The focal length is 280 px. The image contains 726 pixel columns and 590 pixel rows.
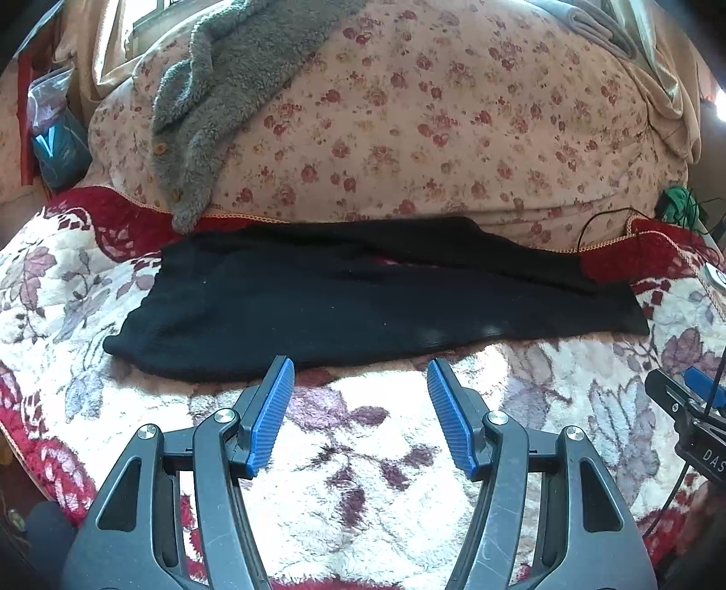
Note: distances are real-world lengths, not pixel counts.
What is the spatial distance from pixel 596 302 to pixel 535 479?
0.276 meters

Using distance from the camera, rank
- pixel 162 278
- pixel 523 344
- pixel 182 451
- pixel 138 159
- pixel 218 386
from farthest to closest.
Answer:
pixel 138 159 > pixel 162 278 > pixel 523 344 > pixel 218 386 > pixel 182 451

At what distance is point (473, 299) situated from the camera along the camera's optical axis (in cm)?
26.2

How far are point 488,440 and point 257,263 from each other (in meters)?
0.291

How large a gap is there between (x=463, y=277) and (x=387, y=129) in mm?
266

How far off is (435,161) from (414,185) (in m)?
0.052

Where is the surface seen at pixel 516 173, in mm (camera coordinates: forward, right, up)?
(367, 253, 199)

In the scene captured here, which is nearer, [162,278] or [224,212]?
[162,278]

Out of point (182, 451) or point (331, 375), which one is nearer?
point (182, 451)

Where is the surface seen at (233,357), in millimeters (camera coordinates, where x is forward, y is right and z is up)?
(197, -97, -46)

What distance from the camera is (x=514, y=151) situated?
1.202ft

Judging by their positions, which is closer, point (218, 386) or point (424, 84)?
point (218, 386)

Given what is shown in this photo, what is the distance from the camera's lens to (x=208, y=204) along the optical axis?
0.418 metres

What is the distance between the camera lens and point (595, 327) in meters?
0.245

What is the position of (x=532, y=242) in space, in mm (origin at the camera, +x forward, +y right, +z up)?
(395, 288, 91)

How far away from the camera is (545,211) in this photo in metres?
0.369

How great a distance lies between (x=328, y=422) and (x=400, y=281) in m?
0.161

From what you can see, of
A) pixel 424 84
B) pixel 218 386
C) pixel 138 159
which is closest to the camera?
pixel 218 386

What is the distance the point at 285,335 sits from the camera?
0.722 ft

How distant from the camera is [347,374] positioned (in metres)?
0.211

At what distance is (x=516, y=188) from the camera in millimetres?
369

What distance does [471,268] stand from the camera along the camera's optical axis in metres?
0.320

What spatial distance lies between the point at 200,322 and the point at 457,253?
306mm
